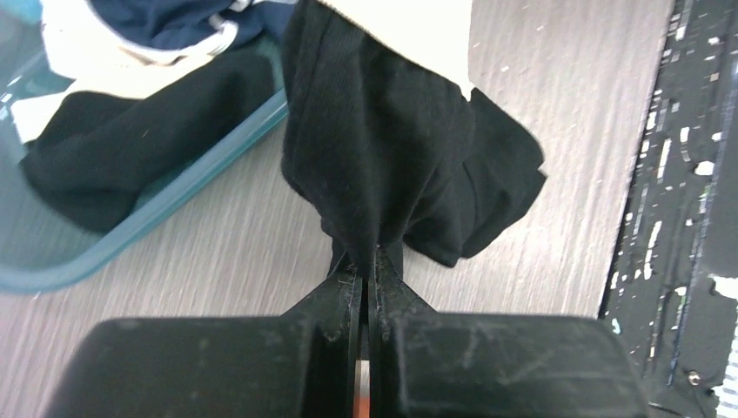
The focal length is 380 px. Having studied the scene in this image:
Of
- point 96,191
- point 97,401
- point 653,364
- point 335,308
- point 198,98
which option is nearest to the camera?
point 97,401

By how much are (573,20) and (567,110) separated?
8.3 cm

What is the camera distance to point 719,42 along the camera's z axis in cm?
32.6

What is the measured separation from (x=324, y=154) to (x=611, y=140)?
0.33 metres

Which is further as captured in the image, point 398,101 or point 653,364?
point 653,364

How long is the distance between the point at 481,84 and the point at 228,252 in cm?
26.8

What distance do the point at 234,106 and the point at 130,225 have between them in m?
0.11

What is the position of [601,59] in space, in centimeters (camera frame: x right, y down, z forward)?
(20.7, -13.5, 33.1)

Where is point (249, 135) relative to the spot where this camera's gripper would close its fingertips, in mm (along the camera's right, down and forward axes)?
(-77, -68, 101)

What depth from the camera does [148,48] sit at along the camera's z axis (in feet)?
0.94

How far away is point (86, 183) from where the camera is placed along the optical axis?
0.27 metres

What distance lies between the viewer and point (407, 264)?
12.73 inches

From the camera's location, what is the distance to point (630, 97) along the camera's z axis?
12.89 inches

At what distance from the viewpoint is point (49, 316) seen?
1.083 feet

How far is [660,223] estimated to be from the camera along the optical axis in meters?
0.32

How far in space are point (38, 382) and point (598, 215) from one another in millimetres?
508

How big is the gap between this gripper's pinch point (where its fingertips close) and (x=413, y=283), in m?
0.18

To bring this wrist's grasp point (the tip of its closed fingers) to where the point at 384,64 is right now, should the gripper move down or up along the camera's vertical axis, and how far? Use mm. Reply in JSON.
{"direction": "up", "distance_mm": 54}

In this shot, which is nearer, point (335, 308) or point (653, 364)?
point (335, 308)

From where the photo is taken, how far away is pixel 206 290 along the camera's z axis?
12.89 inches

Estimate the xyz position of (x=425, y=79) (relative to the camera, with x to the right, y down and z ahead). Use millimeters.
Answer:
(15, -35, 100)

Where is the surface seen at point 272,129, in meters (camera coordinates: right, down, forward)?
(-0.085, -0.073, 0.335)

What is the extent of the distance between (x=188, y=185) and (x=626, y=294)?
1.163 feet

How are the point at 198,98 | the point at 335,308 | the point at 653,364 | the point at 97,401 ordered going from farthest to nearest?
the point at 653,364 > the point at 198,98 > the point at 335,308 > the point at 97,401

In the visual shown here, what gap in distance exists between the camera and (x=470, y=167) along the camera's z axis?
29.0 centimetres

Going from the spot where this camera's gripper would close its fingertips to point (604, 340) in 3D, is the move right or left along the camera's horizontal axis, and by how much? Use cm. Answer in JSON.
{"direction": "right", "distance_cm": 2.4}
